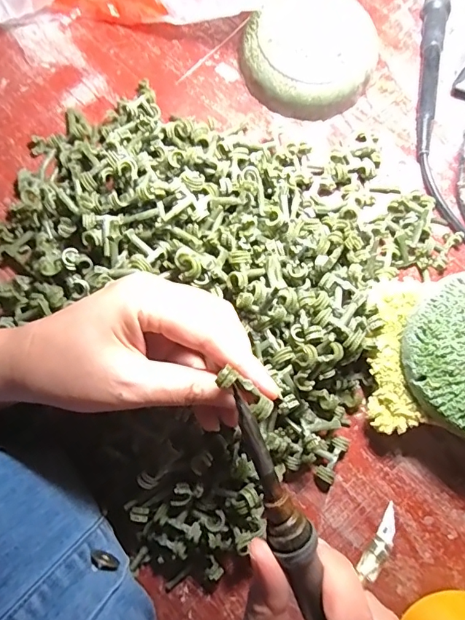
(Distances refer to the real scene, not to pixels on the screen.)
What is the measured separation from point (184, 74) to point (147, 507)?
1.096 feet

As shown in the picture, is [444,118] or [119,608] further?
[444,118]

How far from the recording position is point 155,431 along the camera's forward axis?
286mm

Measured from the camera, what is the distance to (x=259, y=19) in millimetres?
338

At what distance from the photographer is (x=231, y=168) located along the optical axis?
314mm

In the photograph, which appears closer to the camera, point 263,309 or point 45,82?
point 263,309

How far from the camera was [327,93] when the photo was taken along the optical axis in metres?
0.34

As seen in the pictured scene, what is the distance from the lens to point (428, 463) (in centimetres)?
31.9

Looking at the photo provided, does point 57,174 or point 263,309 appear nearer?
point 263,309

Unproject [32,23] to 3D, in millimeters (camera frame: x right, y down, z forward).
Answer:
(-171, -245, 376)

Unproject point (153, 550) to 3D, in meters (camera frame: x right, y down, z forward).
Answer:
(-0.052, 0.157, 0.300)

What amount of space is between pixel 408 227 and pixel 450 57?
17.1 centimetres

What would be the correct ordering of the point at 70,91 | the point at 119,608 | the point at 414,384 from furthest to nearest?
the point at 70,91
the point at 414,384
the point at 119,608

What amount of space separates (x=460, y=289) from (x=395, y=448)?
122 millimetres

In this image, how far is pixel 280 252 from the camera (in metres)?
0.31

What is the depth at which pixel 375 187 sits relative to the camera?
350mm

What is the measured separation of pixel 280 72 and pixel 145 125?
11.1 centimetres

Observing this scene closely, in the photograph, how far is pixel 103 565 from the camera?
0.789ft

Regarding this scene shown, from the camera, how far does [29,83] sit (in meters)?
0.37

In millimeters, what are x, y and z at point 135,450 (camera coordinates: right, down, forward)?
(-63, 92, 297)

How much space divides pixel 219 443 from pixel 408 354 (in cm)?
13.3

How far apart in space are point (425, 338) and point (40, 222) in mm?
275

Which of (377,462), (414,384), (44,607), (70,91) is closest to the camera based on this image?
(44,607)
